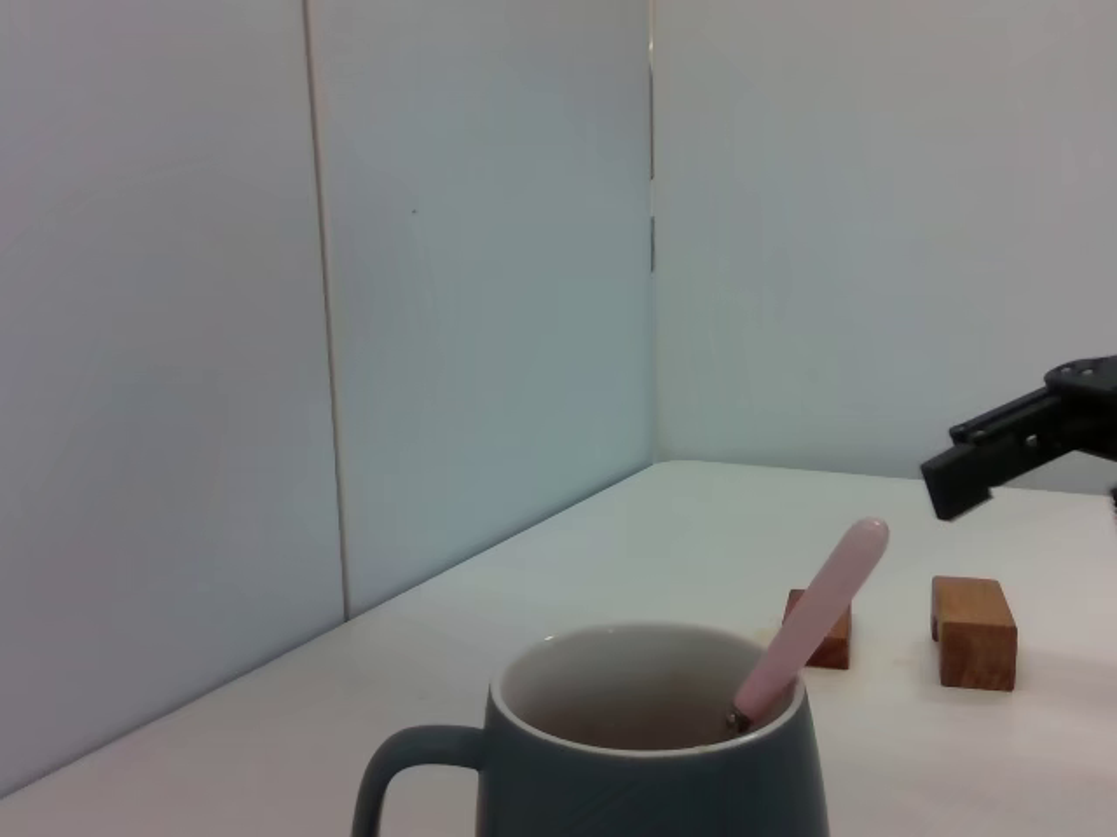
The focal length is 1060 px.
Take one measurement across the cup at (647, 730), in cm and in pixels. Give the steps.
True span ≈ 10.2 cm
Endpoints: (407, 730), (814, 730)
Span in pixels = 814 - 407 = 407 px
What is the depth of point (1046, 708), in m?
0.424
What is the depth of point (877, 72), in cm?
76.1
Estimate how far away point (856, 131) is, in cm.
77.4
